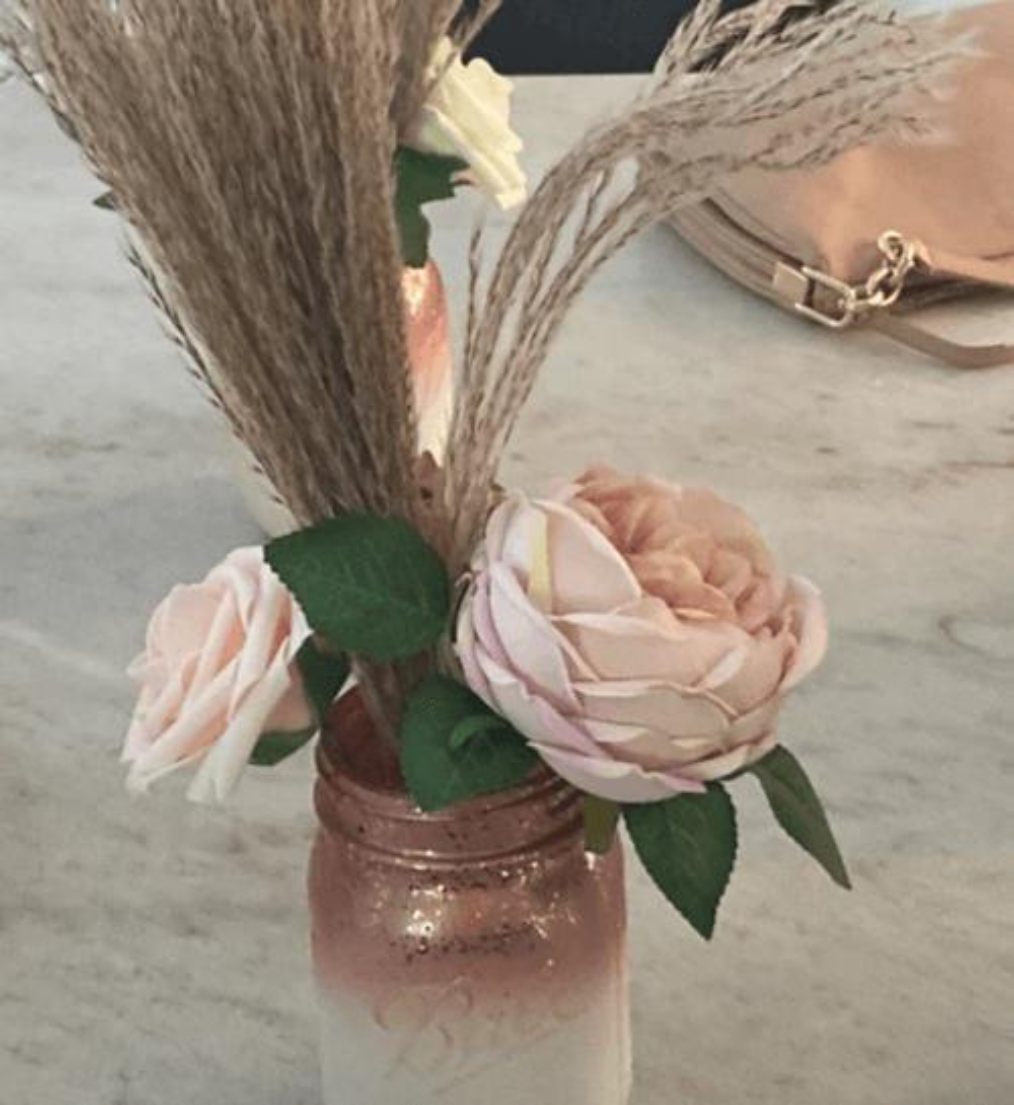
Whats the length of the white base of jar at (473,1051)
8 cm

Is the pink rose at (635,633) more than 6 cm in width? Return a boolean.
true

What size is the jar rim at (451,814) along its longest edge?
6 cm

